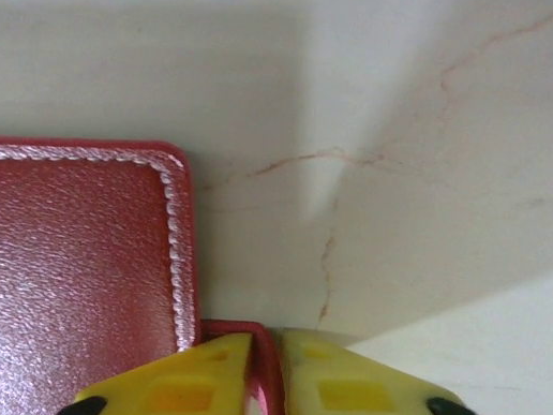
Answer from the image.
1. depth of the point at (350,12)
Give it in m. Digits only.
0.061
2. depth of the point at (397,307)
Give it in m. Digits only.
0.087
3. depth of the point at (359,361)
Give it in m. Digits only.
0.076
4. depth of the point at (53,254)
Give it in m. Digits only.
0.078
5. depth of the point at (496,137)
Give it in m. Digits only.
0.070
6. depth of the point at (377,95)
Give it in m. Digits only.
0.067
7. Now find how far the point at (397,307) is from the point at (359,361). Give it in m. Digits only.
0.016
